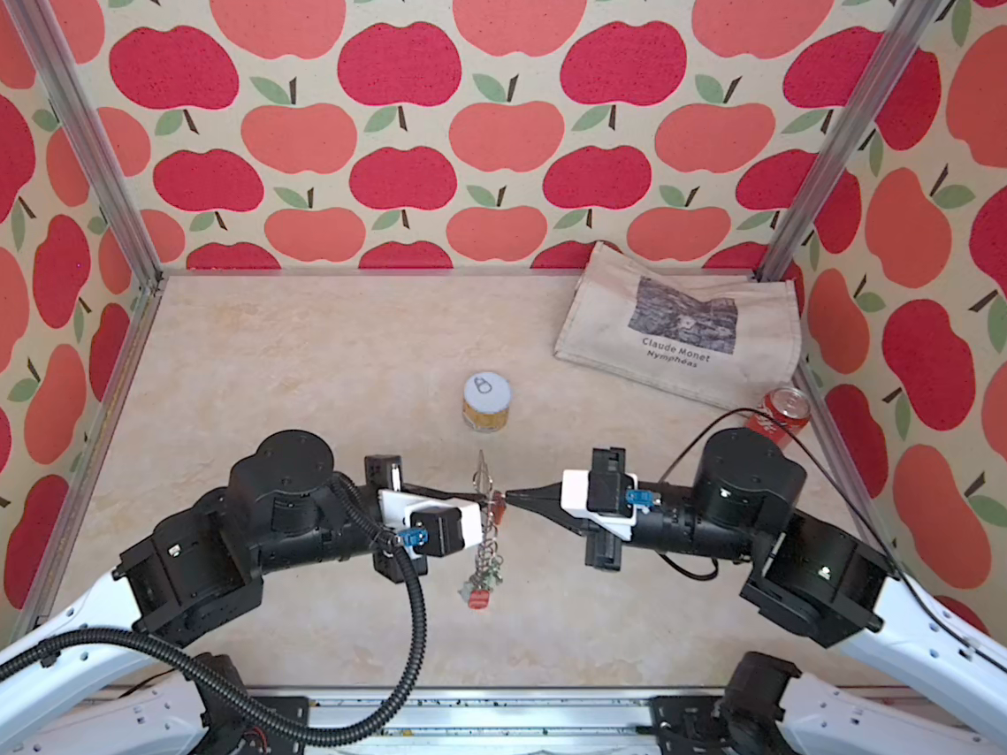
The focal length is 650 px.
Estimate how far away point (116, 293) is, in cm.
117.9
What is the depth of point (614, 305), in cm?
107.8
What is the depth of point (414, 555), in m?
0.472
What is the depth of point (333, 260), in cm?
127.6
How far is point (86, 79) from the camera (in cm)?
98.7
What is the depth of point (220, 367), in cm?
110.6
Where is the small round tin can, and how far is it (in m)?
(487, 396), 0.995 m
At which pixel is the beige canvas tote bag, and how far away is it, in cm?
(727, 339), 101.9 cm
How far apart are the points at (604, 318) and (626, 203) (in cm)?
23.9
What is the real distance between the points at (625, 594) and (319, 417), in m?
0.515
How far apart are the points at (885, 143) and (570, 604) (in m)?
0.818
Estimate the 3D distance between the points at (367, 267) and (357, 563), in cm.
81.3
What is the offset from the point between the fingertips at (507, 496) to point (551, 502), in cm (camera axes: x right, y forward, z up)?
3.4, -3.2, 0.3
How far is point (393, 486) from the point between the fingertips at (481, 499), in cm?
10.3
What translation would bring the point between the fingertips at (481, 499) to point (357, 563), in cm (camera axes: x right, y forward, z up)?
-10.8, -5.8, -3.8
